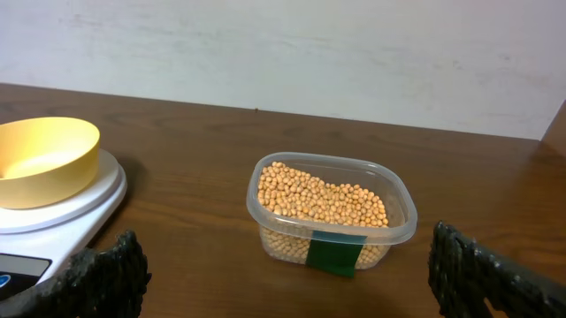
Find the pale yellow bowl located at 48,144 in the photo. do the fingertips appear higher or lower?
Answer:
In the photo, the fingertips appear lower than the pale yellow bowl located at 48,144.
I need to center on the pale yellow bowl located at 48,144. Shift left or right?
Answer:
Left!
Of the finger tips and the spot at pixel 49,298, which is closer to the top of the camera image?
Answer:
The finger tips are nearer the top of the camera image than the spot at pixel 49,298.
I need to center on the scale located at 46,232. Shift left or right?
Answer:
Left!
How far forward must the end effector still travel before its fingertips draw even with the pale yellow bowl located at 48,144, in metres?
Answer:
About 0.226 m, forward only.
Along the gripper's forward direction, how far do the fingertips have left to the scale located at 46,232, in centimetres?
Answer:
Approx. 13.8 cm.
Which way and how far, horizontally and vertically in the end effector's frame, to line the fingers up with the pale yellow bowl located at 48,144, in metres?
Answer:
Go 0.265 m to the left and 0.049 m down.
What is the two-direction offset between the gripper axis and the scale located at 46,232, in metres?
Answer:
The alignment correction needed for the scale located at 46,232 in the tool frame is 0.219 m to the left and 0.103 m down.
